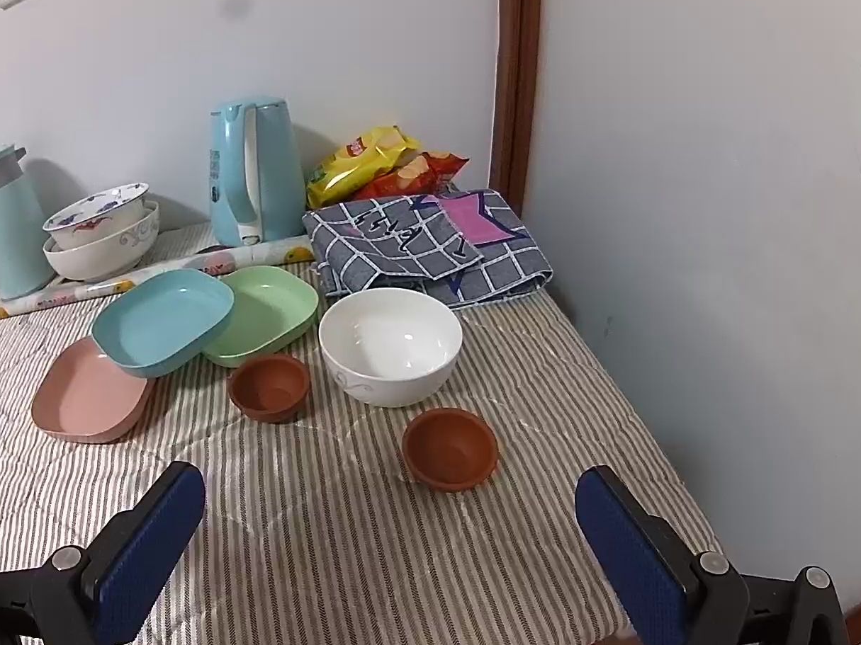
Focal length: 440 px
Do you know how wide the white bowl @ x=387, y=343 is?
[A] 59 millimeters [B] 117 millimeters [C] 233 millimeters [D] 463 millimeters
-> [B]
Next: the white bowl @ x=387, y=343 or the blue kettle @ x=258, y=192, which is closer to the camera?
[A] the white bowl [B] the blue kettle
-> [A]
